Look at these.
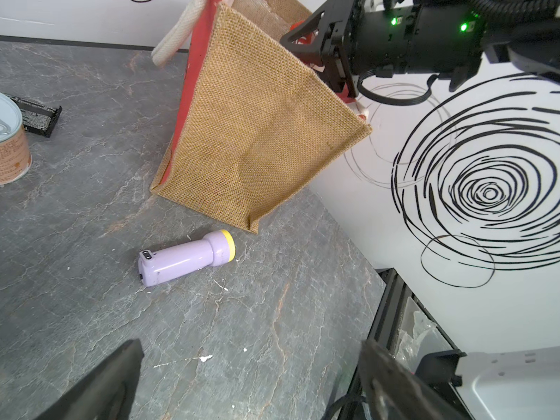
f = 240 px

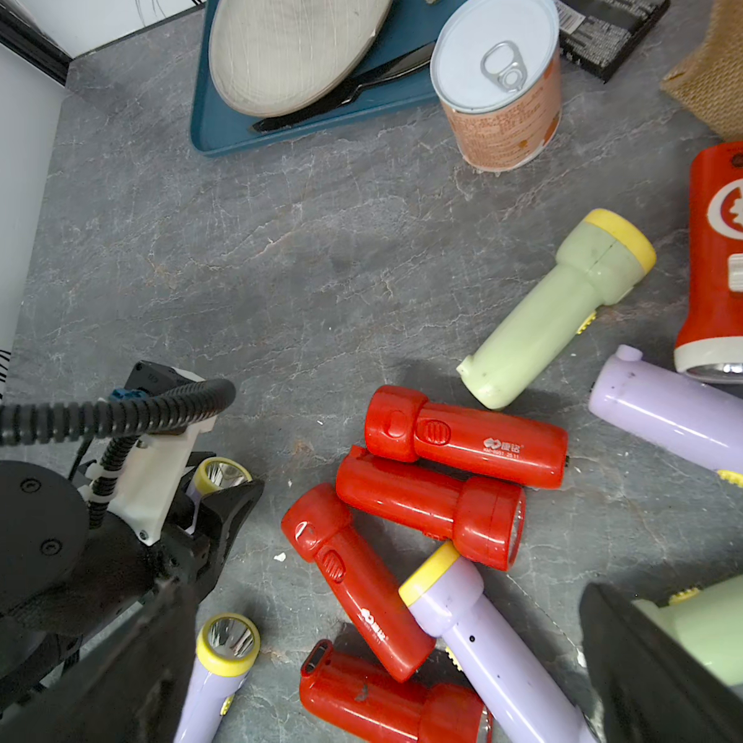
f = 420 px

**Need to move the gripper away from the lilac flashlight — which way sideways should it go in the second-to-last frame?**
right

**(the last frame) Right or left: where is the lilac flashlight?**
right

